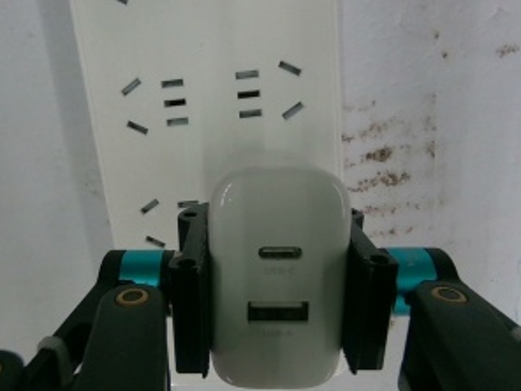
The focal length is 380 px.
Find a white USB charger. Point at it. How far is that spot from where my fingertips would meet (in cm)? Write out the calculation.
Where the fingertips would meet: at (257, 232), depth ≈ 11.2 cm
White USB charger: at (277, 275), depth ≈ 8.6 cm
Ahead = object depth - fingertip depth = 8.6 - 11.2 = -2.6 cm
Right of the fingertips ≈ 0.2 cm
Down from the fingertips ≈ 0.8 cm
Distance = √(ahead² + right² + down²) = √((-2.6)² + 0.2² + 0.8²) = 2.7 cm
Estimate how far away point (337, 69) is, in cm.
12.4
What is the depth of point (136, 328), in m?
0.06
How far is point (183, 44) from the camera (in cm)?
12.5
